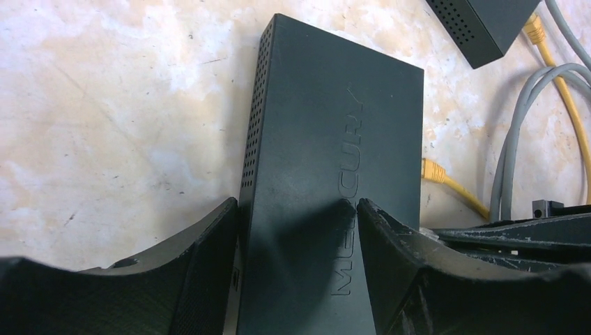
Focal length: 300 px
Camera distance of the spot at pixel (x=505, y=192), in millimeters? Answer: 233 mm.
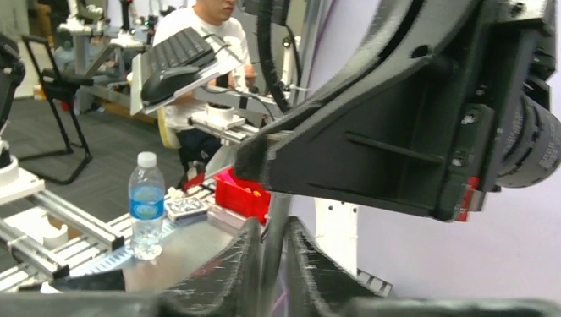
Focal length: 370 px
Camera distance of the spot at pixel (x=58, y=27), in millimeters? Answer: 2918 mm.
